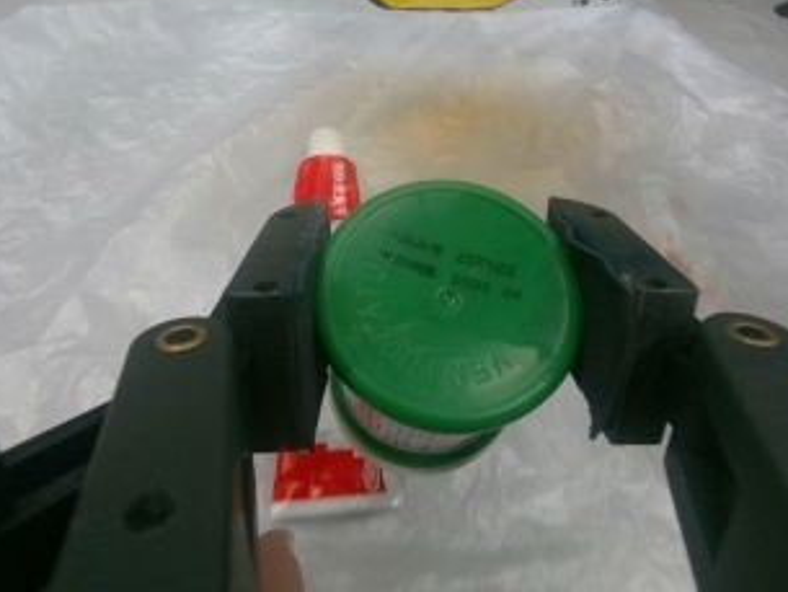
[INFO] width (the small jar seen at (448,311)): 3 cm
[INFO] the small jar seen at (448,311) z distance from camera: 7 cm
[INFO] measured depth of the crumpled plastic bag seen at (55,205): 19 cm
